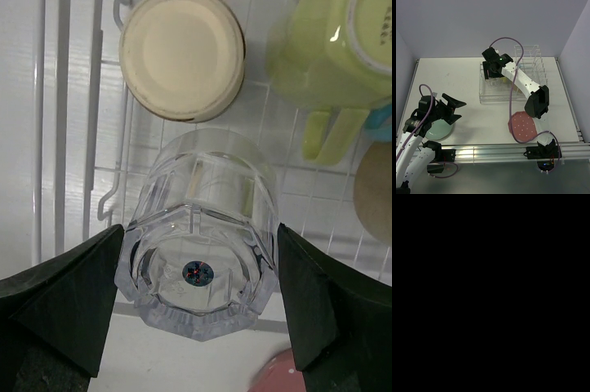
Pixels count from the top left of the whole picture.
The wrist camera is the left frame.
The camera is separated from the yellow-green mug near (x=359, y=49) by 131 mm.
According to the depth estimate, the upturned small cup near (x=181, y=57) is 160 mm from the camera.
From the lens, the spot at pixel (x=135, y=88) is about 167 mm away.
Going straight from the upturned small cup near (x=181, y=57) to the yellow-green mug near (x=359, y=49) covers 82 mm.
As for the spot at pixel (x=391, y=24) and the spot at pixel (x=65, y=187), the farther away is the spot at pixel (x=65, y=187).
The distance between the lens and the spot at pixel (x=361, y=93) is 144 mm.
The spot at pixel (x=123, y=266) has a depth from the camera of 133 mm.
